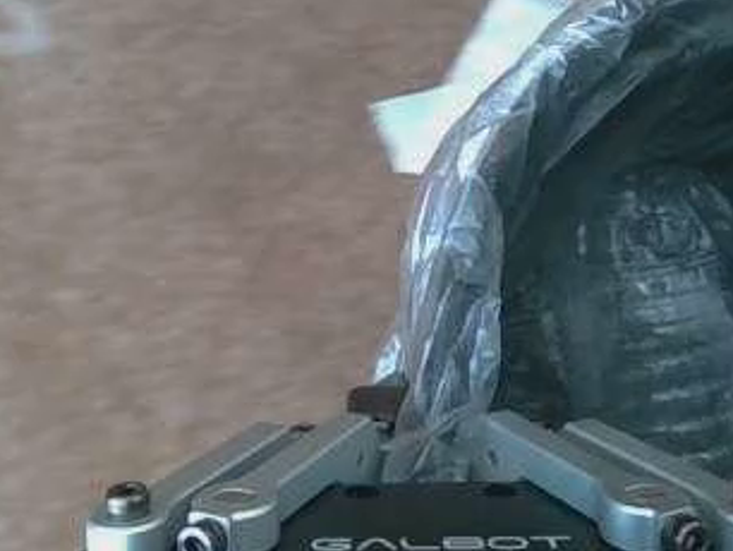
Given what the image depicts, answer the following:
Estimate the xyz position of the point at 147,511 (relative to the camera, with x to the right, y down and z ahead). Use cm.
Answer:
(-3.2, 3.4, 14.2)

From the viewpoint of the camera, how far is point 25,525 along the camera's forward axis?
1.322 ft

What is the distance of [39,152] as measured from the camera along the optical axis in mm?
457

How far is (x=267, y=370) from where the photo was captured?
437mm

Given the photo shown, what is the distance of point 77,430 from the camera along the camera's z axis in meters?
0.418

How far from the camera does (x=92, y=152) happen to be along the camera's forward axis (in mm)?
461

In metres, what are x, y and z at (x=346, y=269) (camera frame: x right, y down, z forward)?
(-0.010, -0.003, 0.457)

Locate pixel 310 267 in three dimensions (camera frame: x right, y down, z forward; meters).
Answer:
(-0.027, -0.005, 0.455)

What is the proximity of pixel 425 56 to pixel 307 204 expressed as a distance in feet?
0.357

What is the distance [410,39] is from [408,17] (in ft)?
0.046

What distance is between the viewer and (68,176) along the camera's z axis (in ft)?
1.493

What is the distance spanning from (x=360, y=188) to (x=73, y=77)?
157 mm

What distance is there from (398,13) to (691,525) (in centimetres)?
41.5

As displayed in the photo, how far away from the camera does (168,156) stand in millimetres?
465

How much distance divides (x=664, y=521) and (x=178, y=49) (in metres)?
0.407

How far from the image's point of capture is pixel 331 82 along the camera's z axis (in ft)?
1.606

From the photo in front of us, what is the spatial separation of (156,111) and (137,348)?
0.122 metres

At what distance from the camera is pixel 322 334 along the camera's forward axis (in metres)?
0.445
